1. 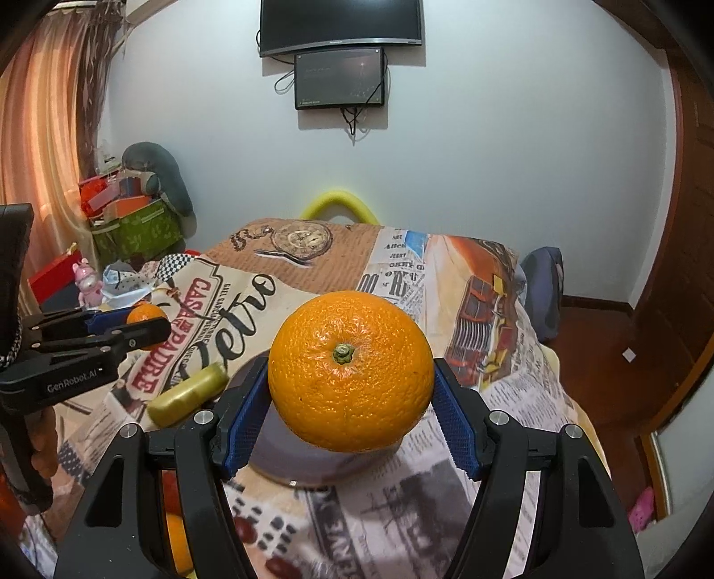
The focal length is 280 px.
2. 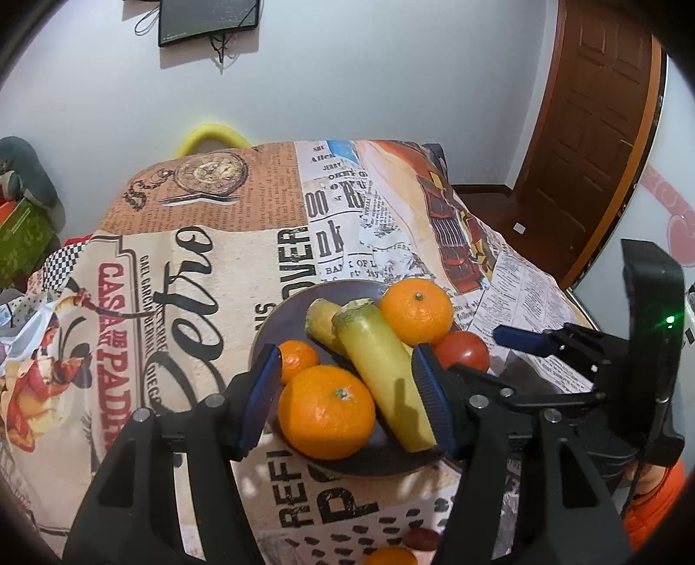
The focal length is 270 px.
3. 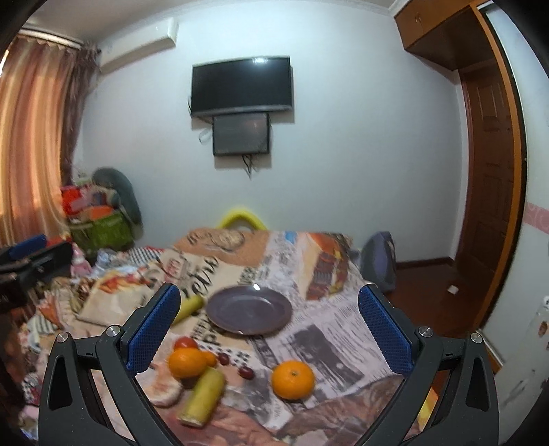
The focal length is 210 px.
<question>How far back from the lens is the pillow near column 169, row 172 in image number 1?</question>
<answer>117.9 cm</answer>
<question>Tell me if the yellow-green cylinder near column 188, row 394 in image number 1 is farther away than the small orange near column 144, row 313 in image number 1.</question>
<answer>yes</answer>
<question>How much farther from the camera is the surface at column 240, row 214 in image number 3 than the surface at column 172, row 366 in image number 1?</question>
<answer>121.9 cm</answer>
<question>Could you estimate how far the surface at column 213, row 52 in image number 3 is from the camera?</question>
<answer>120.3 cm</answer>
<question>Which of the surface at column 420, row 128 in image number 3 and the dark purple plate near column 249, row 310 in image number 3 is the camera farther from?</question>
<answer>the surface at column 420, row 128 in image number 3</answer>
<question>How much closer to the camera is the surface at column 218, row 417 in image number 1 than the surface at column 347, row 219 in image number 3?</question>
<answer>147.8 cm</answer>
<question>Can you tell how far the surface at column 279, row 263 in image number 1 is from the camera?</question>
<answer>50.7 cm</answer>
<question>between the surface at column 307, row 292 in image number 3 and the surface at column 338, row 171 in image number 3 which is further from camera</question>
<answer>the surface at column 338, row 171 in image number 3</answer>
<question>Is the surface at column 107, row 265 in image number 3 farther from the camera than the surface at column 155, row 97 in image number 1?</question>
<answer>no</answer>
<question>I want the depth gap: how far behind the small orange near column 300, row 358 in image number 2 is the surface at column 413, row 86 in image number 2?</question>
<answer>88.6 cm</answer>
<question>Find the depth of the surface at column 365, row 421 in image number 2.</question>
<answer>14.8 cm</answer>
